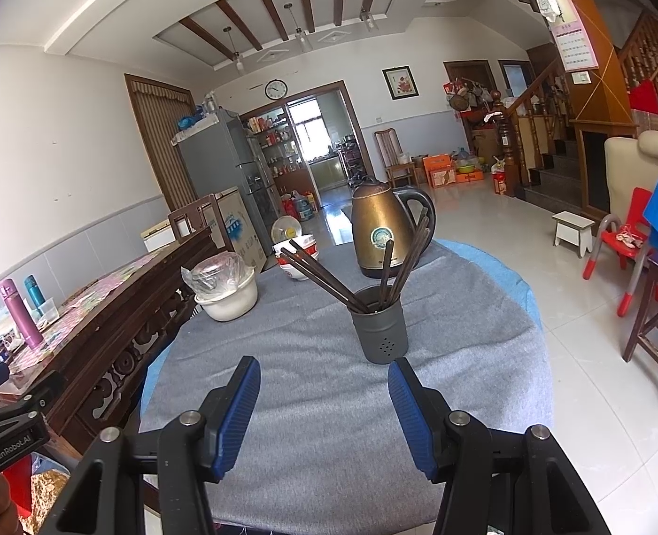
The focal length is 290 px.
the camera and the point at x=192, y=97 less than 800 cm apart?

Yes.

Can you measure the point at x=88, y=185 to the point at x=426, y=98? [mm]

4839 mm.

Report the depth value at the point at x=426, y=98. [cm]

410.7 cm.

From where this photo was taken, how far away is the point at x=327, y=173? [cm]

500.1 cm.

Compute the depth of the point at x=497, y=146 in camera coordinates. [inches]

147.4 in.

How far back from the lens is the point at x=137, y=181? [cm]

204.7 cm.

